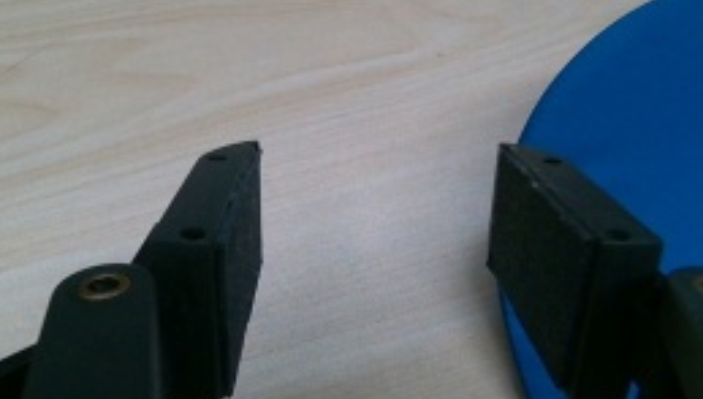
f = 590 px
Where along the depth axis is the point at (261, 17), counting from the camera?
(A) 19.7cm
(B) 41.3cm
A
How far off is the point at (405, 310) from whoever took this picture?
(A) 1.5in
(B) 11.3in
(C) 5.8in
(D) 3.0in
C
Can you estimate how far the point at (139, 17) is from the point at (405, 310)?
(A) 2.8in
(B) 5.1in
B
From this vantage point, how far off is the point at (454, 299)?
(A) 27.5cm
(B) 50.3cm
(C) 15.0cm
C
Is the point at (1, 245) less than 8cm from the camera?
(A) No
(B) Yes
A
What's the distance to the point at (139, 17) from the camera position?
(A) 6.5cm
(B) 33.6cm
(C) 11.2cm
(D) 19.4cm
D
